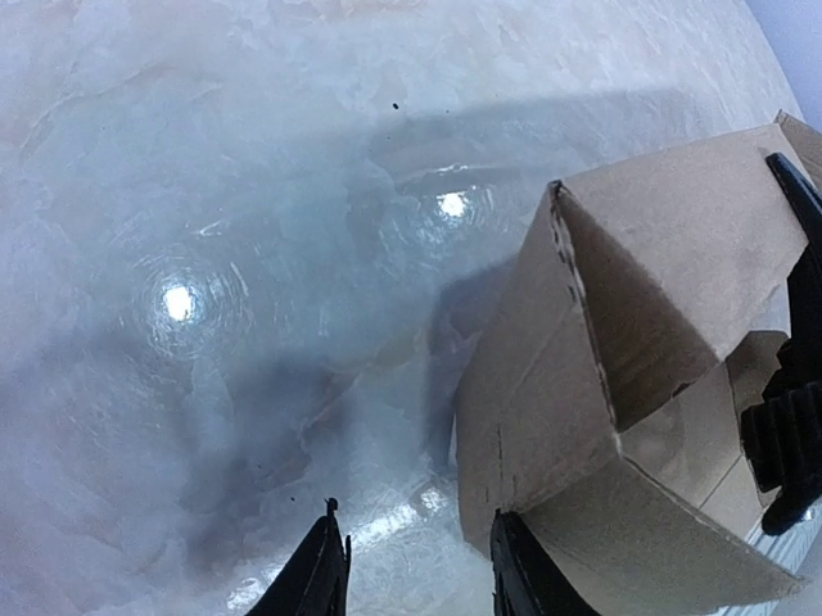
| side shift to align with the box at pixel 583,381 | Right: 3.0cm. |
